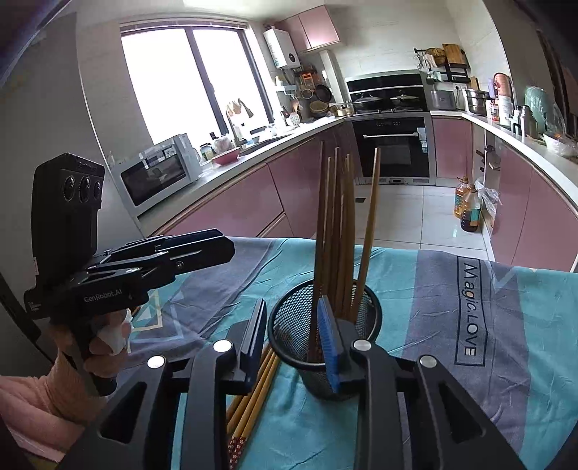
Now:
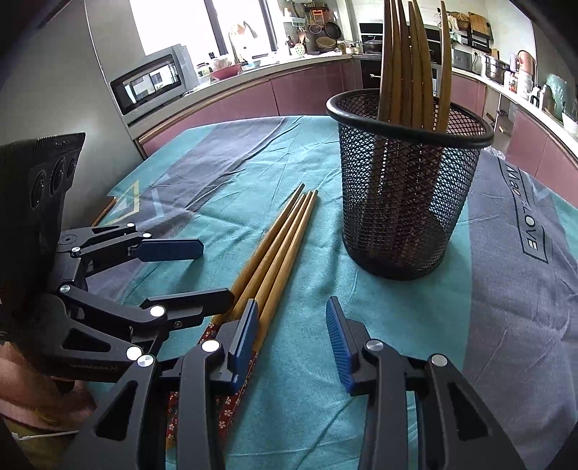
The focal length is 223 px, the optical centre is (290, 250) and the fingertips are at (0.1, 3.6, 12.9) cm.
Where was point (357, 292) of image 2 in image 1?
[304, 408]
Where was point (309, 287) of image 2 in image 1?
[277, 404]
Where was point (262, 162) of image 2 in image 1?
[252, 296]
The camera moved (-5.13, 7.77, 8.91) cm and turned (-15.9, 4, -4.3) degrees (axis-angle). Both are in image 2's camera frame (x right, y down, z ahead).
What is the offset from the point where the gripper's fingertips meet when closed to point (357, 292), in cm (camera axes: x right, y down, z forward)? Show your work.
Same point in image 1: (304, 408)
Lens distortion: significant, but it mostly cancels in the depth
Without the rotation = (304, 408) rotated by (15.9, -4, 4.3) degrees = (279, 329)
Disparity in x = 279 - 357 = -78 px
Pixels from centre = 279 - 290 = -11 px
Depth = (focal length · move right - pixels from centre · move ahead) / disparity = (223 · (-5.13) - (-11) · 8.91) / (-78) = (-1143.99 - (-98.01)) / (-78) = -1045.98 / (-78) = 13.4 cm
Right of the camera ≈ 4.2 cm
Down from the camera ≈ 2.6 cm
Offset = (right, down, depth) - fingertips = (4.2, 2.6, 13.4) - (0.1, 3.6, 12.9) = (4.1, -1.0, 0.5) cm
Between the fingers? maybe
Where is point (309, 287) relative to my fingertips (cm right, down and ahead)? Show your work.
Same point in image 1: (277, 404)
Lens distortion: too large to triangulate
Depth by eye ≈ 14.0 cm
Right of the camera = (x - centre x) · depth / focal length = (309 - 290) · 14.0 / 223 = 1.2 cm
Down from the camera = (y - centre y) · depth / focal length = (287 - 250) · 14.0 / 223 = 2.3 cm
Offset = (right, down, depth) - fingertips = (1.2, 2.3, 14.0) - (0.1, 3.6, 12.9) = (1.1, -1.3, 1.1) cm
Between the fingers? maybe
